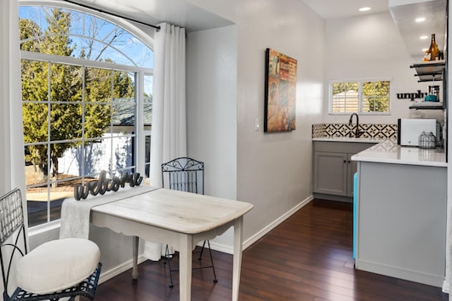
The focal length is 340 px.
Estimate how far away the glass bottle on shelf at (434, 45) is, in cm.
360.0
